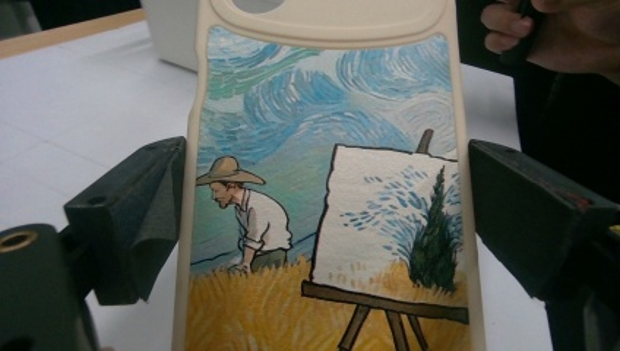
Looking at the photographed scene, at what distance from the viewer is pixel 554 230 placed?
0.06 m

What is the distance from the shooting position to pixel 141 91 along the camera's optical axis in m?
0.30

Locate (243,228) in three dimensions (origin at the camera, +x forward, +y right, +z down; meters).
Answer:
(0.080, -0.017, 0.014)

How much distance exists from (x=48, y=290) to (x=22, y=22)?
189.6cm

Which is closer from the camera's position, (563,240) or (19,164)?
(563,240)

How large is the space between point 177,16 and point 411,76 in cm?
27.6

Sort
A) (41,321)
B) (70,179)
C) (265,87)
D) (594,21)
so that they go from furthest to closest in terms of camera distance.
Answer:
(594,21), (70,179), (265,87), (41,321)

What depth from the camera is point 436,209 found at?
0.08 metres

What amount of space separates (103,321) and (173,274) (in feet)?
0.12

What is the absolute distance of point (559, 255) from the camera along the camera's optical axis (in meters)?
0.06

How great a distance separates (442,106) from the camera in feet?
0.30

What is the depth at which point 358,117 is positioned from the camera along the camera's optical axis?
0.295 feet

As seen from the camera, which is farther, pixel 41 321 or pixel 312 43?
pixel 312 43

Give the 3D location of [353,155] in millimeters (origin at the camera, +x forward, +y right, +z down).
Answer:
(87, 12, -5)

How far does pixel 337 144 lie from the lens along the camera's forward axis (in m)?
0.09

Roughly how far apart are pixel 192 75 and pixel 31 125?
0.15m

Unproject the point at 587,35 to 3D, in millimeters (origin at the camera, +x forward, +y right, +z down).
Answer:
(248, 219, -110)

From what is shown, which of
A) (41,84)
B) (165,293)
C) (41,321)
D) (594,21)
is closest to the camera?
(41,321)

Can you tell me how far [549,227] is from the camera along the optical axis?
6.5 centimetres

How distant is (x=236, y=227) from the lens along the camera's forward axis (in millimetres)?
81

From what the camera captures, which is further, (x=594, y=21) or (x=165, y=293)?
(x=594, y=21)

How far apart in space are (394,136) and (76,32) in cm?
46.9
